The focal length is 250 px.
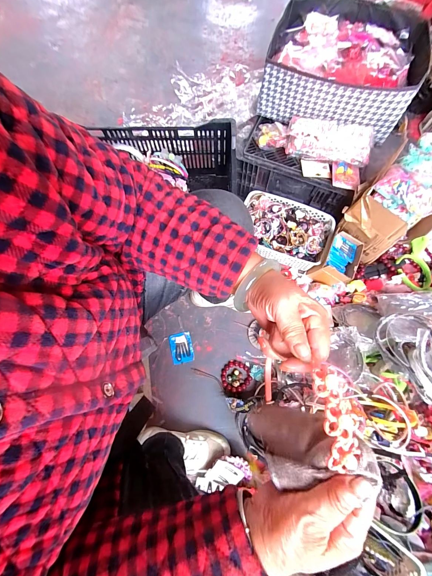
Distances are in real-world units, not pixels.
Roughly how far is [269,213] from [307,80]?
0.352m

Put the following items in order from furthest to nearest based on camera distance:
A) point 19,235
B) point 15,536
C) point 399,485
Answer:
1. point 399,485
2. point 15,536
3. point 19,235

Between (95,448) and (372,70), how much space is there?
0.973 metres

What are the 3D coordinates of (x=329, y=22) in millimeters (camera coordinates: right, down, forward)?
(313, -735, 649)

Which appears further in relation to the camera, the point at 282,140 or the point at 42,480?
the point at 282,140

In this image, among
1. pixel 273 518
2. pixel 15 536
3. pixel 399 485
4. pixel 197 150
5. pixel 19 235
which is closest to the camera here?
pixel 19 235

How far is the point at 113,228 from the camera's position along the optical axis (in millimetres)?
269

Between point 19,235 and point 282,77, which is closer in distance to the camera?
point 19,235

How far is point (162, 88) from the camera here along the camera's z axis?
114.3 centimetres

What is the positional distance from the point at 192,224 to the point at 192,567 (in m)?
0.307

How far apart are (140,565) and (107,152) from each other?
0.373 metres

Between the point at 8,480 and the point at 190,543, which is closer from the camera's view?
the point at 8,480

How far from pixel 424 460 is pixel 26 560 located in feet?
2.798

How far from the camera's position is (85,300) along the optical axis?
216 millimetres

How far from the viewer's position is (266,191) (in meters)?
0.867

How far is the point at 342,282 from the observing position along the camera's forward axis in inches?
31.26

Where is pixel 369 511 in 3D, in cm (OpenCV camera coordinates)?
(11.6, 16.7, 19.8)

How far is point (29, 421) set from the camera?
16.8 centimetres

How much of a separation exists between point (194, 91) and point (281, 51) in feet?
1.828

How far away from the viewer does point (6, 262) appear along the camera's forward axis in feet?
0.530

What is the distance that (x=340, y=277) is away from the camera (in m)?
0.743

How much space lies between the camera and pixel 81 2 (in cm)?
148.8

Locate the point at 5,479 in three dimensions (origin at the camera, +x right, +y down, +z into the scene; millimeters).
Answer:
(-130, 117, 164)
